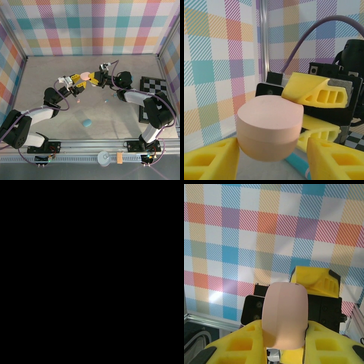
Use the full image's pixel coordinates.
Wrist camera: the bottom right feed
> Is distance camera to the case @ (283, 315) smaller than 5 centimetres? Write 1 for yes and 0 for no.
0
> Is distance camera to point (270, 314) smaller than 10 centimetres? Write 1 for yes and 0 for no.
1
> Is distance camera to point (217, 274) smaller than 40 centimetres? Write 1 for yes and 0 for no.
0
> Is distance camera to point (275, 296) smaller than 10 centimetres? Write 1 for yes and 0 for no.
1
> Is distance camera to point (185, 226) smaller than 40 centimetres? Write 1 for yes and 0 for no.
0
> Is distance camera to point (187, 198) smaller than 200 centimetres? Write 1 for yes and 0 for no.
1
